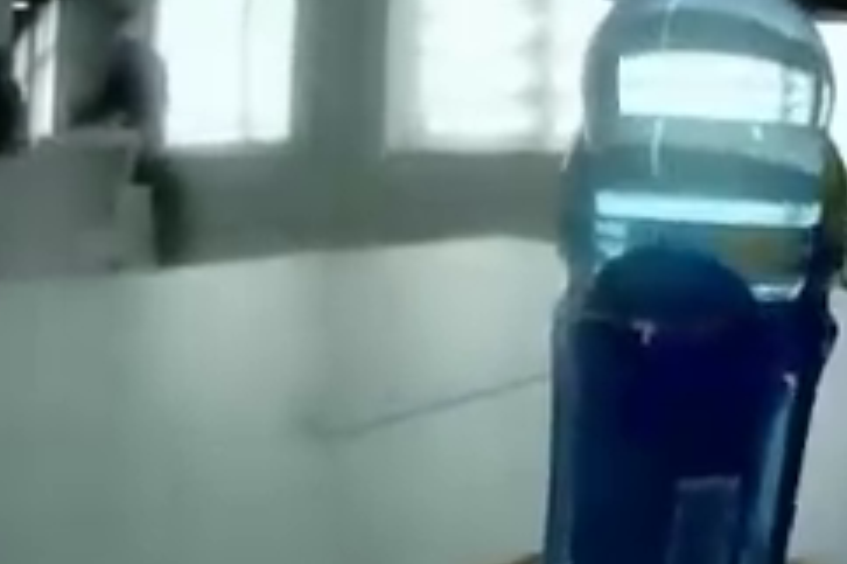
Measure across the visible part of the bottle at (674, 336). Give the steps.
Physical size ~ 6.3 cm
Opposite edges: (554, 330), (830, 344)
Apparent size = sqrt((830 - 554)**2 + (344 - 330)**2) = 276 px
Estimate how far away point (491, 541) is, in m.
0.311
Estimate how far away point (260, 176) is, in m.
2.932
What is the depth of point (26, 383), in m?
0.473
